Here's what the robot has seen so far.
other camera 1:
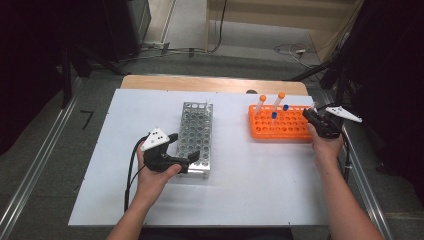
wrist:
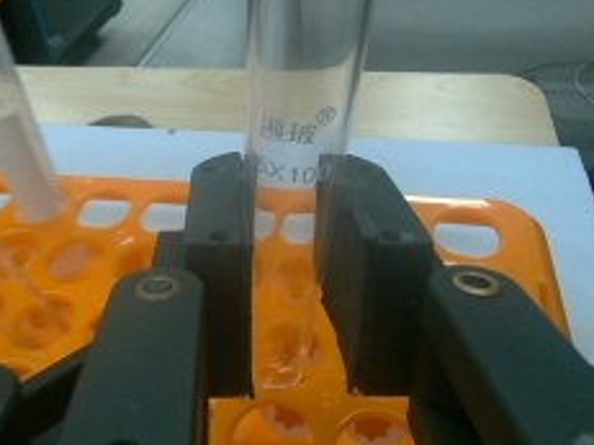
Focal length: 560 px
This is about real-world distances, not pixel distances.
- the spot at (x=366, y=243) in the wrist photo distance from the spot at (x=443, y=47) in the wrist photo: 1.84 meters.
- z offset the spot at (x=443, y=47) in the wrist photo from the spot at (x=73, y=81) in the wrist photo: 1.38 meters.
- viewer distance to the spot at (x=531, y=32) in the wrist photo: 1.81 meters.
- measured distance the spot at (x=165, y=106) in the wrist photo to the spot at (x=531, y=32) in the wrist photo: 1.75 meters.
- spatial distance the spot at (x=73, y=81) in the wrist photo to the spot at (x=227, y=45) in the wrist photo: 1.52 meters.
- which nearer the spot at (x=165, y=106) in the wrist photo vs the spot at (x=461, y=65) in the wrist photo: The spot at (x=165, y=106) in the wrist photo.
